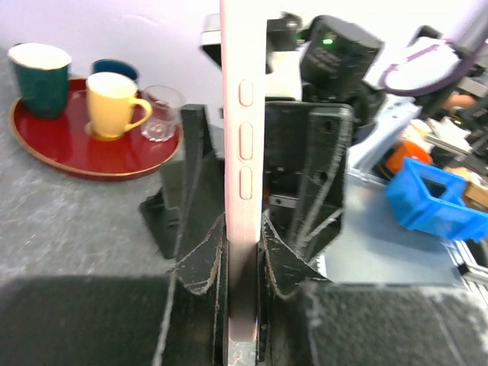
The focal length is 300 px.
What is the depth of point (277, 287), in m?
0.065
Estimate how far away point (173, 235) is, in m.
0.490
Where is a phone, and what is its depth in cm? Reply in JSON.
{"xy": [242, 19], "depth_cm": 8.1}
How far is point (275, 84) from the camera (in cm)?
20.4
